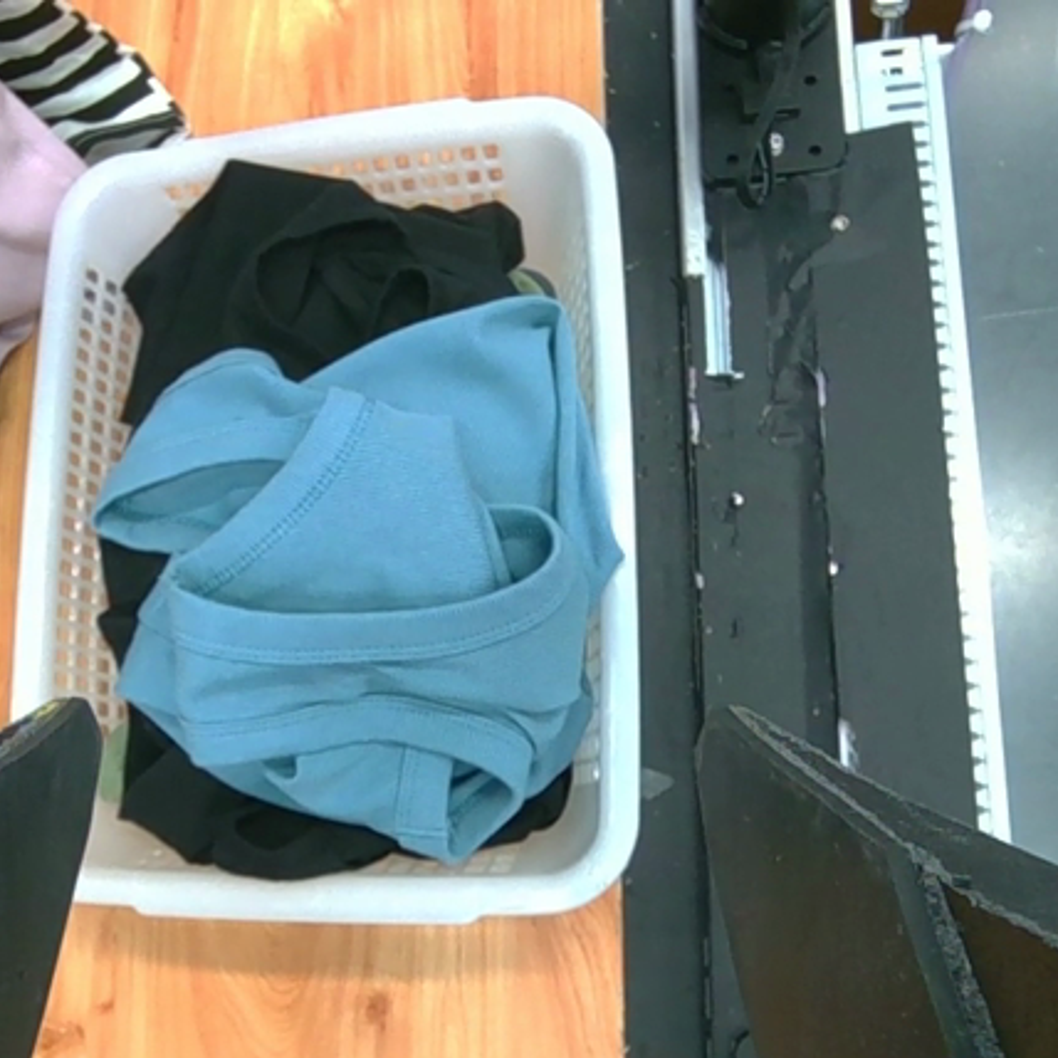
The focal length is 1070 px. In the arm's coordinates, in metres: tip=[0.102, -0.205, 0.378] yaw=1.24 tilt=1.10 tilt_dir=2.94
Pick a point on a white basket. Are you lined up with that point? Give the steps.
White basket: at (515, 149)
Where the gripper would land if lowered vertically: (582, 799)
Gap right in the picture ≈ -0.020 m
Gap up in the picture ≈ 0.286 m
Picture right, in the arm's axes = (cos(yaw), sin(yaw)) = (cos(1.24), sin(1.24)) = (0.325, 0.946)
Picture up, in the arm's axes = (-sin(yaw), cos(yaw)) = (-0.946, 0.325)
Move = gap right × picture right + gap up × picture up = -0.020 × (0.325, 0.946) + 0.286 × (-0.946, 0.325) = (-0.277, 0.074) m
New position = tip + move = (0.102, -0.205) + (-0.277, 0.074) = (-0.175, -0.131) m
Distance to move = √((-0.277)² + 0.074²) = 0.287 m
Lined up (within 0.02 m)? 0.287 ≥ 0.02, so no
